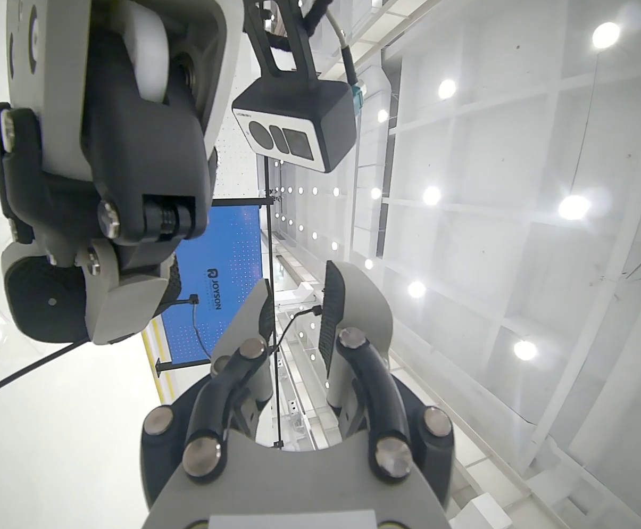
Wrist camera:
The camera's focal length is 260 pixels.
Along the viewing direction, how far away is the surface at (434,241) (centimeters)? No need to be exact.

408

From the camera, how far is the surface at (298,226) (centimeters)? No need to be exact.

751

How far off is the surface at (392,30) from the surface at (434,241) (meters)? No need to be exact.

3.39

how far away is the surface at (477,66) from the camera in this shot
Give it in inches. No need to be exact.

130

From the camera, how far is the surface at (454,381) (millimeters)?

4108

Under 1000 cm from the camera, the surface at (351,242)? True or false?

True.

